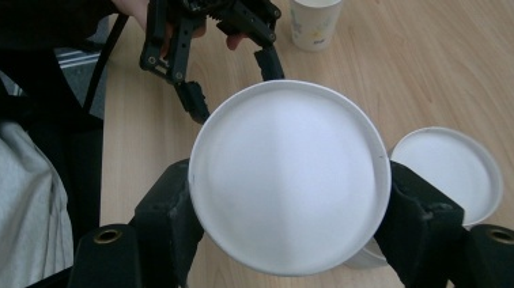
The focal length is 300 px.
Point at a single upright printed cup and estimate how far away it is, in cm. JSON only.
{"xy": [316, 22], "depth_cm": 35.1}
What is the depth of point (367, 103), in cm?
36.4
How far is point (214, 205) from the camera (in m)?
0.082
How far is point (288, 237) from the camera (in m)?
0.080
